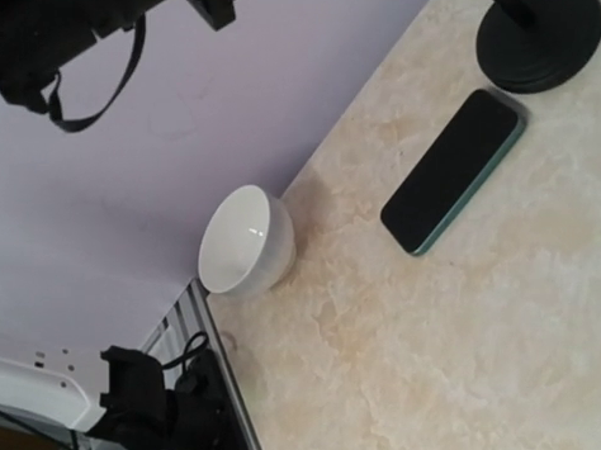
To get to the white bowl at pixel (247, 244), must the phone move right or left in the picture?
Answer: left
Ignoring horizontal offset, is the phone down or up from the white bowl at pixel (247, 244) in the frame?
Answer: up
